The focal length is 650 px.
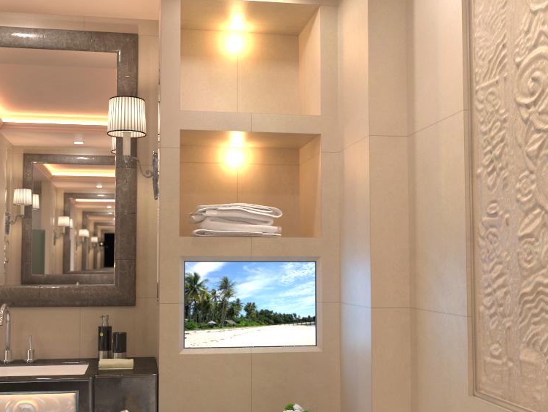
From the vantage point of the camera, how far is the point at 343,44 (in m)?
2.78

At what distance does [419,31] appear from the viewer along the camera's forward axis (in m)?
2.39

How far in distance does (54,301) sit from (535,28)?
2.26 meters

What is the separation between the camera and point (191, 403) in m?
2.59

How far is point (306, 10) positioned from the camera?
9.56ft

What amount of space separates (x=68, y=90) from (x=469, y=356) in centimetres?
215

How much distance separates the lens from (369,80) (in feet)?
8.10

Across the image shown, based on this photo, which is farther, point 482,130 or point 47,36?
point 47,36

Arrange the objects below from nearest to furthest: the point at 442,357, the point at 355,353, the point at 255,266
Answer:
the point at 442,357, the point at 355,353, the point at 255,266

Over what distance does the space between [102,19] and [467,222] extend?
2046 mm

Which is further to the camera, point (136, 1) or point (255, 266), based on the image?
point (136, 1)

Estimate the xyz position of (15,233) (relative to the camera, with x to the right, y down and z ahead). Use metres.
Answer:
(-1.20, 0.13, 2.95)

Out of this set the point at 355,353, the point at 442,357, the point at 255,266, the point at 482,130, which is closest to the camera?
the point at 482,130

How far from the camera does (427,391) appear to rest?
7.42ft

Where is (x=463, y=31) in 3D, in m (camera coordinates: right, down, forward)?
(0.59, -0.55, 2.09)

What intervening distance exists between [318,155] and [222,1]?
2.55 feet

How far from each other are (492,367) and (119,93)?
82.0 inches

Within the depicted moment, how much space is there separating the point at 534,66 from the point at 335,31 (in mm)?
1235

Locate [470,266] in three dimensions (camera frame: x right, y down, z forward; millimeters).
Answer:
(603, 188, 2025)

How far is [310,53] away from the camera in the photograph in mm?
3000

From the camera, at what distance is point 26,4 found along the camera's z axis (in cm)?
297

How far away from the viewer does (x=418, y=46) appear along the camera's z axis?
2.40 meters

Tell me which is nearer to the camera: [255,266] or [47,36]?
[255,266]
